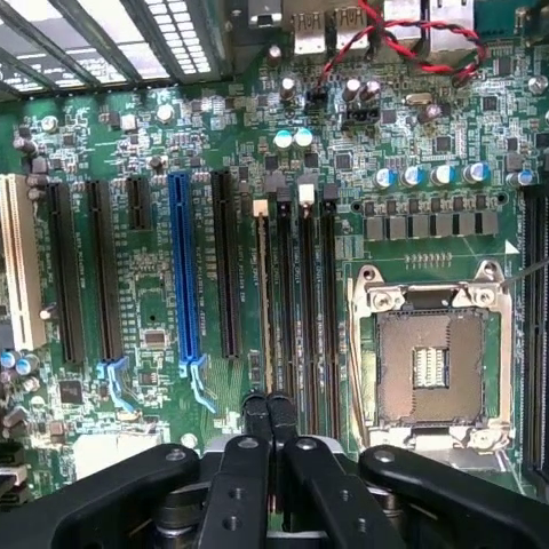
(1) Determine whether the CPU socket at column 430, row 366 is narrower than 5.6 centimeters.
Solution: no
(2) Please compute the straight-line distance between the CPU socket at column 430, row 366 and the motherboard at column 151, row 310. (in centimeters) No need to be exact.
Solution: 14 centimeters
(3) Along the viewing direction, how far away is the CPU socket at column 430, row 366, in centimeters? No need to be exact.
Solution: 22 centimeters
